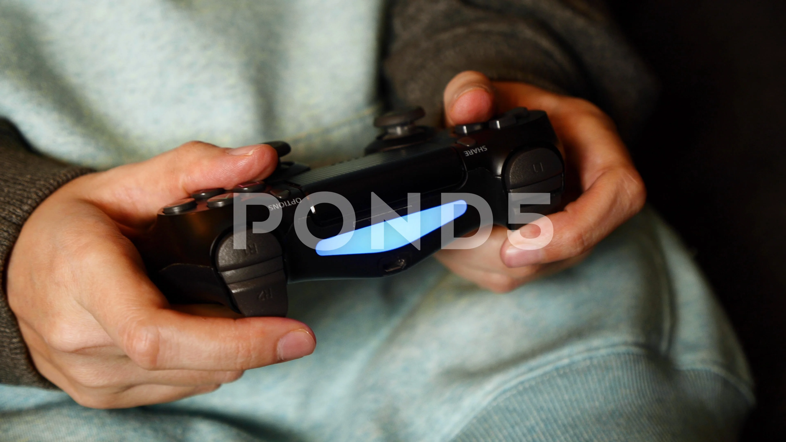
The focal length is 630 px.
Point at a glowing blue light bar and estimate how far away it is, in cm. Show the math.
Pixel: (392, 231)
Opposite edges: (317, 253), (466, 209)
Span in the image = √((466 − 317)² + (253 − 209)²) = 155 px
Real span ≈ 5.5 cm
Depth = focal length × real span / span in the image = 630 × 5.5 / 155 = 22.4 cm
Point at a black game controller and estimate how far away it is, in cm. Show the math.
Pixel: (384, 174)
Opposite edges: (148, 271), (554, 145)
Span in the image = √((554 − 148)² + (271 − 145)²) = 425 px
Real span ≈ 14.4 cm
Depth = focal length × real span / span in the image = 630 × 14.4 / 425 = 21.3 cm
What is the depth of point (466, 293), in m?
0.323
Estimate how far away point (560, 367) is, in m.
0.274
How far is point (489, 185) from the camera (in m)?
0.233
